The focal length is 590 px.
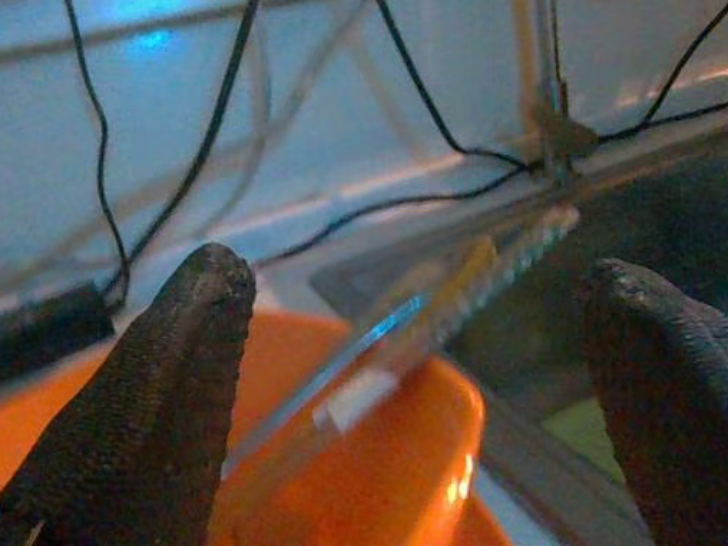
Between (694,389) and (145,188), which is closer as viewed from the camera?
(694,389)

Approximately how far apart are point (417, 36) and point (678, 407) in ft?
1.516

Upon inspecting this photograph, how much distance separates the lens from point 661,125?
590mm

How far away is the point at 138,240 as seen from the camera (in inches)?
17.51

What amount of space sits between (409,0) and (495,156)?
0.502ft

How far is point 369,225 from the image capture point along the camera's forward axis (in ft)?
1.646

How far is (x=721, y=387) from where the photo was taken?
0.218 feet

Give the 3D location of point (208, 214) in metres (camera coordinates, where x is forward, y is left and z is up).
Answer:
(0.466, 0.125, 0.047)

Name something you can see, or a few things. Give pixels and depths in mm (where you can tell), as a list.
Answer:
- sink (502, 419): 246 mm
- orange bowl (374, 476)

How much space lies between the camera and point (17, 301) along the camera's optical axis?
1.374 ft

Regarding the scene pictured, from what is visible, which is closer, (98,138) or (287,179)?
(98,138)

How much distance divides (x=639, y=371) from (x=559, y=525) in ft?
0.443

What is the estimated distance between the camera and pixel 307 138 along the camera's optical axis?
0.479 metres

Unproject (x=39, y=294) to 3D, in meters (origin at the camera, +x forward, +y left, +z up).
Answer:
(0.422, 0.237, -0.016)

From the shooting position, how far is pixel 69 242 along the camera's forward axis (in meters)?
0.421

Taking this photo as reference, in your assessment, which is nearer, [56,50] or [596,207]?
[56,50]

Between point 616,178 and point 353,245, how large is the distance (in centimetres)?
23.8

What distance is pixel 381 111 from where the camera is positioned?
1.626 ft
